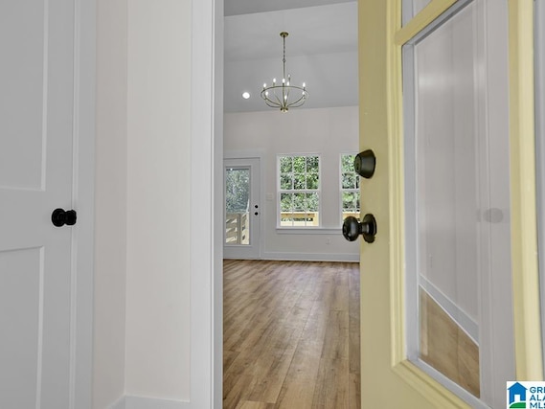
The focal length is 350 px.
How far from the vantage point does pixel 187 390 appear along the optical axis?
1436 mm

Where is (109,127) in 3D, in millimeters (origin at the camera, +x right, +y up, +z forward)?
(-669, 315, 1422)

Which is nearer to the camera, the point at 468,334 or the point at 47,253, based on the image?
the point at 468,334

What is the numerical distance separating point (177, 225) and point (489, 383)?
4.05ft

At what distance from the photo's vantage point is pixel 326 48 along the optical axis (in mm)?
5611

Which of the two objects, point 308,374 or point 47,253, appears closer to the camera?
point 47,253

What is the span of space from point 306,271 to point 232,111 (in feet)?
11.8

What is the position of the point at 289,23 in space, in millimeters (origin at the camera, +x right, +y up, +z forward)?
(241, 2536, 4852)

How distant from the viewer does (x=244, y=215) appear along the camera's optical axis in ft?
23.6

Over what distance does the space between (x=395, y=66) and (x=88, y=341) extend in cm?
135

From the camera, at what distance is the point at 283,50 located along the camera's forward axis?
18.6 feet

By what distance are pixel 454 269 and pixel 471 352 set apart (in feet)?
0.37

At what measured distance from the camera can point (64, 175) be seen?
1.19 meters

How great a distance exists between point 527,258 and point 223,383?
1.85 metres

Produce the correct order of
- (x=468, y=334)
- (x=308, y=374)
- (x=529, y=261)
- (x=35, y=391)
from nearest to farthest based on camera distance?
(x=529, y=261) → (x=468, y=334) → (x=35, y=391) → (x=308, y=374)

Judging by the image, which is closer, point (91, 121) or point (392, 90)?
point (392, 90)

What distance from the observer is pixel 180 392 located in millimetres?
1441

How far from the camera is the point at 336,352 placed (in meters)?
2.27

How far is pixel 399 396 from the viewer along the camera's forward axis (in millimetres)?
590

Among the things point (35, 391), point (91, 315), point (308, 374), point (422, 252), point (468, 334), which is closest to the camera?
point (468, 334)

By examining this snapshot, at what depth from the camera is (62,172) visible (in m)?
1.18

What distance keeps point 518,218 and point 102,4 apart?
5.26 ft

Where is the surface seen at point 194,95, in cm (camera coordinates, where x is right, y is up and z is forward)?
(-32, 45, 144)
